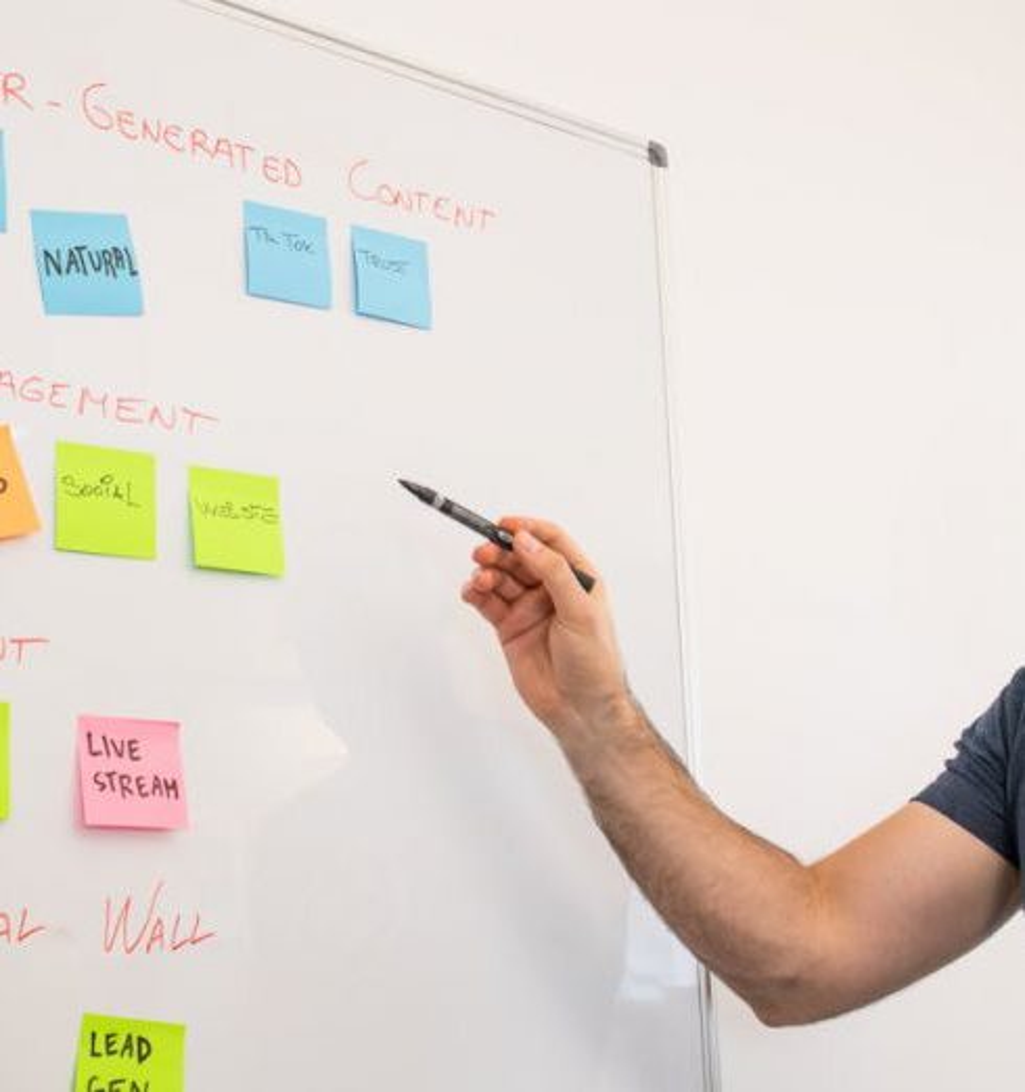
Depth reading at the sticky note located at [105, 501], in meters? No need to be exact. 1.5 meters
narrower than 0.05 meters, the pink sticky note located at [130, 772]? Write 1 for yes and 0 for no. 0
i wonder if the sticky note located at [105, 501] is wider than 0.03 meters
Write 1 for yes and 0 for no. 1
